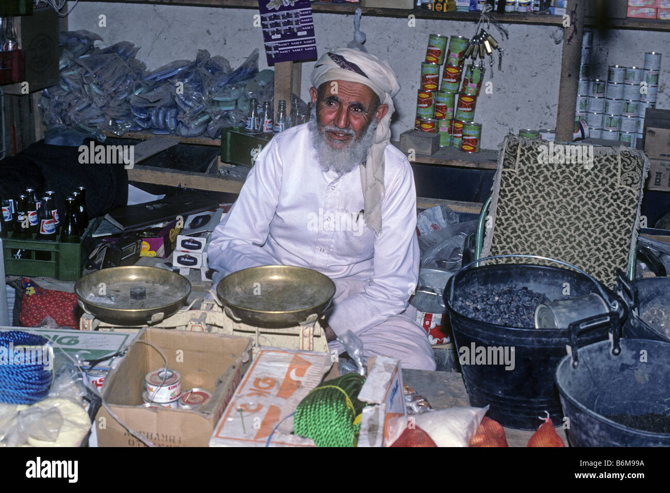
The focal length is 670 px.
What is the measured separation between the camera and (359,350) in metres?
1.98

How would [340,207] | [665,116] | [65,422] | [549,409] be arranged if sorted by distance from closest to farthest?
[65,422], [549,409], [340,207], [665,116]

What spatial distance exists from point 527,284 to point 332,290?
667 mm

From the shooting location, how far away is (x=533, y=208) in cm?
298

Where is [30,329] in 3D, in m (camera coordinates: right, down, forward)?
(-0.93, 0.25, 2.04)

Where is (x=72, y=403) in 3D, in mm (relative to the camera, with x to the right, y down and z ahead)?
(-616, 368, 1573)

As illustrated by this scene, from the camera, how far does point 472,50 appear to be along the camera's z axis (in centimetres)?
489

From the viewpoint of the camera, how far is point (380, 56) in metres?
5.22

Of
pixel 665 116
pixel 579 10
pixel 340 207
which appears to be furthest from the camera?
pixel 665 116

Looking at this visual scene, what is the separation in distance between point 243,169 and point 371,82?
1974mm

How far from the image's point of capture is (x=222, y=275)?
8.83 feet

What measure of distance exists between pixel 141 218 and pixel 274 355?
240 cm

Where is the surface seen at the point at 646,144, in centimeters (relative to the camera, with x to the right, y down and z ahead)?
(203, -66, 437)

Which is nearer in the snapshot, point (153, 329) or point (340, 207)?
point (153, 329)

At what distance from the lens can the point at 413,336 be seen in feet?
9.25

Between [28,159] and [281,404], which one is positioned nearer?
[281,404]

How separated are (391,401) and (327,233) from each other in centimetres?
132

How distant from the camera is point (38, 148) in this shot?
4.25m

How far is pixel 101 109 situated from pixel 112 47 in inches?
23.7

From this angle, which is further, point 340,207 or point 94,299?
point 340,207

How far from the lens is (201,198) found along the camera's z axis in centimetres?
436

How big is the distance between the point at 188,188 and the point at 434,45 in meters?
2.03

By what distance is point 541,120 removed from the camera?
522cm
